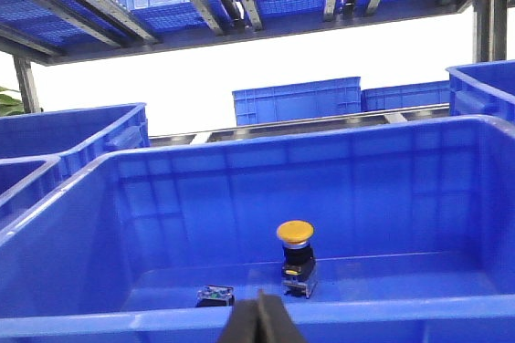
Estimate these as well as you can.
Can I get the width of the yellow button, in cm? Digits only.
3.8
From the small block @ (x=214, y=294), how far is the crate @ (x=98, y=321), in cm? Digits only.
24.8
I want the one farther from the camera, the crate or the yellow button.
yellow button
